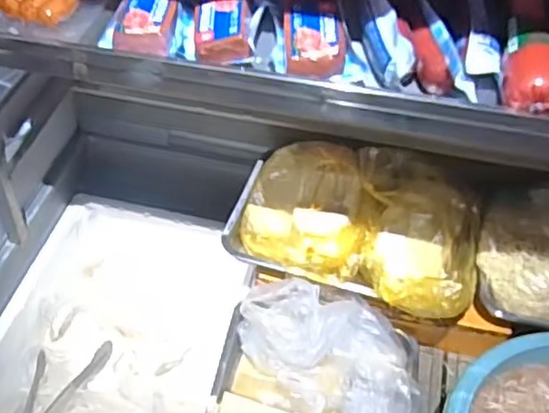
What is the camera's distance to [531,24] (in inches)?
30.60

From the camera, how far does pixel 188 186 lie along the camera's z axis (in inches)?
51.99

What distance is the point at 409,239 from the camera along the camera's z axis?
100.5cm

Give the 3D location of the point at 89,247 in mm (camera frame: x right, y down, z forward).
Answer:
(-365, 81, 1150)

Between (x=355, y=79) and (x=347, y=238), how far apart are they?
30.3 cm

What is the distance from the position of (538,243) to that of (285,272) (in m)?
0.374

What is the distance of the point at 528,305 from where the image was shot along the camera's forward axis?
0.960 meters

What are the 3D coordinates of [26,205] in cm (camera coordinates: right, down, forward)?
(-44.8, -0.1, 105.1)

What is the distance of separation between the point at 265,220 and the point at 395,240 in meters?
0.203

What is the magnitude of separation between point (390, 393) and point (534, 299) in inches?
10.25

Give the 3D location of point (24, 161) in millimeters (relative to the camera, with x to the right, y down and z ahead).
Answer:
(-419, -74, 978)

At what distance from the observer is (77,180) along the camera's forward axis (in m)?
1.224

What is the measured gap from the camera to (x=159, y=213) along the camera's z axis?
4.318 ft

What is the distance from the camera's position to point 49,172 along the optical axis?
44.23 inches

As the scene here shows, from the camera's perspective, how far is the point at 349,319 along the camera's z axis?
34.81 inches

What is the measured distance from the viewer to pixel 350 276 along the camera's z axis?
952 millimetres
